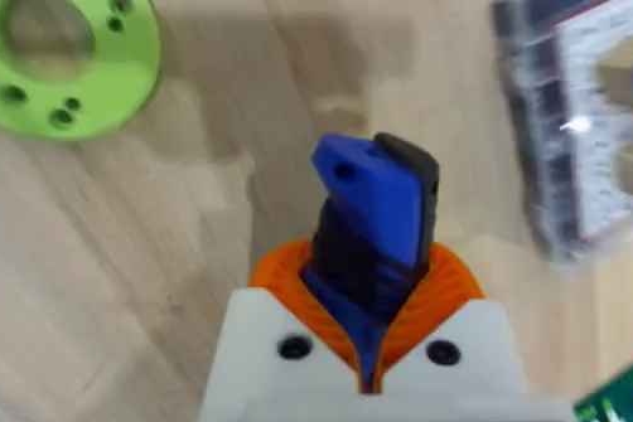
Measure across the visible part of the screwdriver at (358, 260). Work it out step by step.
Real size ≈ 4.1 cm
Opposite edges: (310, 255), (427, 268)
Apparent size = √((427 − 310)² + (268 − 255)²) = 118 px
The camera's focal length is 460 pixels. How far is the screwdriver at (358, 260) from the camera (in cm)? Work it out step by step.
Distance from the camera = focal length × real size / apparent size = 460 × 4.1 / 118 = 16.0 cm
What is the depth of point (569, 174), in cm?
29.8
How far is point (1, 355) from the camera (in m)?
0.255
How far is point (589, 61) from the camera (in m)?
0.263
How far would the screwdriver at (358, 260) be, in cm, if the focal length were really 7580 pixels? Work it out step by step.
Distance from the camera = focal length × real size / apparent size = 7580 × 4.1 / 118 = 263.4 cm
